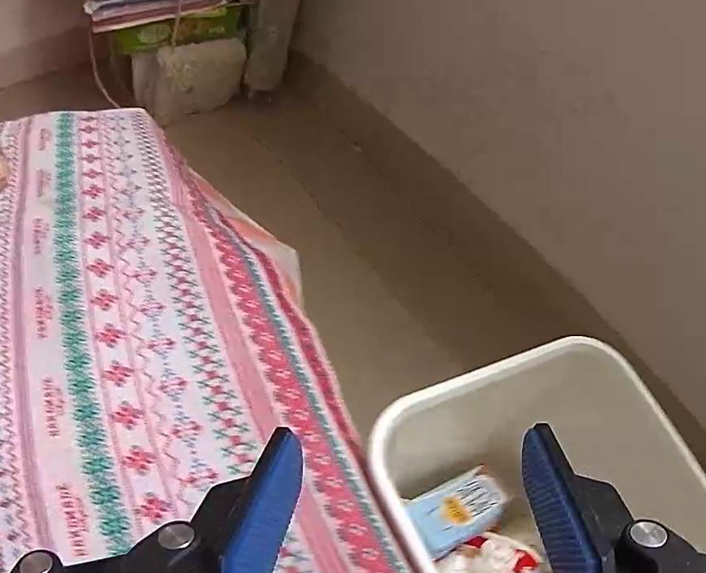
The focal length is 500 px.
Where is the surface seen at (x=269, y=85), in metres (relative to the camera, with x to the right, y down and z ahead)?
(-0.179, -0.413, 0.962)

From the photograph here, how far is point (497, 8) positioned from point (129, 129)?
50.1 centimetres

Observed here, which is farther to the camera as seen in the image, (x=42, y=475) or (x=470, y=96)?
(x=470, y=96)

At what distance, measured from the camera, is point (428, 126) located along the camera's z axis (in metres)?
0.787

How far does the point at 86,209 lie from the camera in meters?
0.352

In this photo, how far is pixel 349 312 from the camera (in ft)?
2.210

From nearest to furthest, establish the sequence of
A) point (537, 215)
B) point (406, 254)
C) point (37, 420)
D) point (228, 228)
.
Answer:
1. point (37, 420)
2. point (228, 228)
3. point (537, 215)
4. point (406, 254)

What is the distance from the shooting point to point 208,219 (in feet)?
1.317

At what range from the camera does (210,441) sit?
26.1cm

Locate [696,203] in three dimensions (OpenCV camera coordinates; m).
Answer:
(0.384, -0.101, 0.464)

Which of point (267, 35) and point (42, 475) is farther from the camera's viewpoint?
point (267, 35)

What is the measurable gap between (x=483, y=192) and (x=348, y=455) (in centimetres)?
56.0

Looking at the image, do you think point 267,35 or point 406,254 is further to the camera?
point 267,35

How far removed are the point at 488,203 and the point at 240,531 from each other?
71.6 cm

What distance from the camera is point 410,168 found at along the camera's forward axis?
0.850 meters

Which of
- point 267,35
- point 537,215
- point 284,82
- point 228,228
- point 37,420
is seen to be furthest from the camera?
point 284,82

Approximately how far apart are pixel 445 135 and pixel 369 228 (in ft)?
0.632

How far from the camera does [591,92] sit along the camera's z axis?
0.533 m

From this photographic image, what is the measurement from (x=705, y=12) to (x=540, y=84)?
0.823 ft

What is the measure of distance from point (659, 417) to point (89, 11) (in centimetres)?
97.5

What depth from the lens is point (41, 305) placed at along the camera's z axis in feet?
0.967

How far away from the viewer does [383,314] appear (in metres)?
0.683

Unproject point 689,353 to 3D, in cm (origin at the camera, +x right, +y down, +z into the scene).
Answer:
(41.9, 8.0, 51.9)
